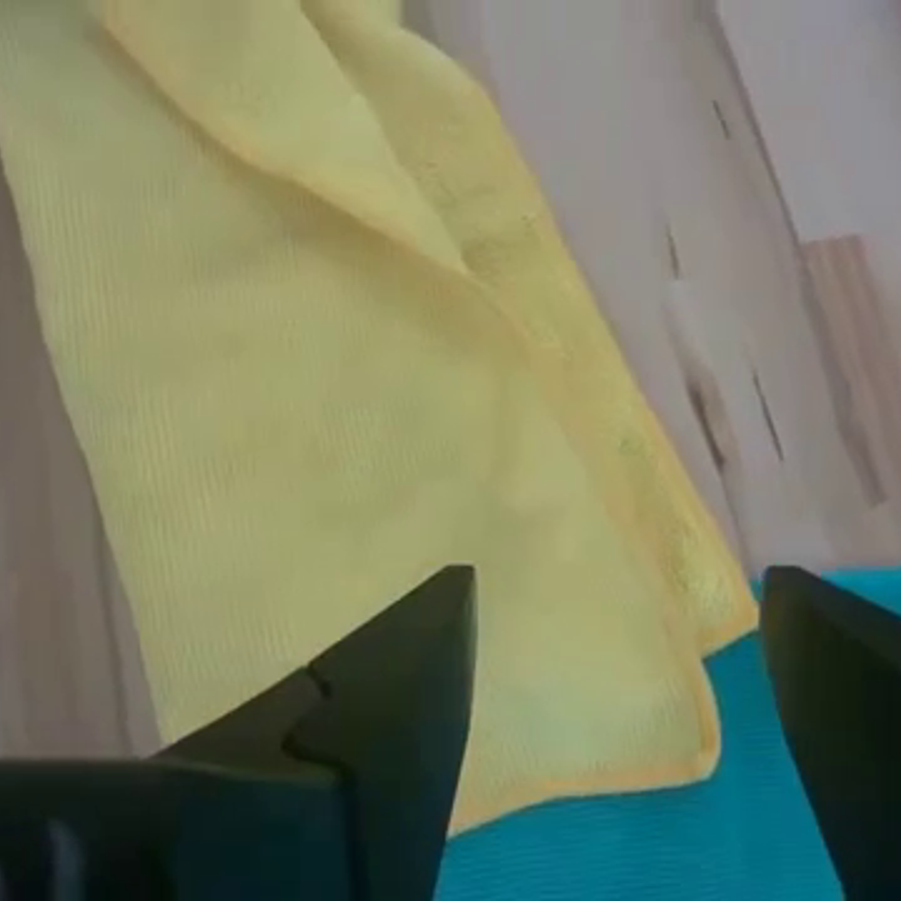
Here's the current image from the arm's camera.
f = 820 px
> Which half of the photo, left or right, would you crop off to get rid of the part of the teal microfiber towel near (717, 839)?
right
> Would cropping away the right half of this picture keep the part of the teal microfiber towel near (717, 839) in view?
no
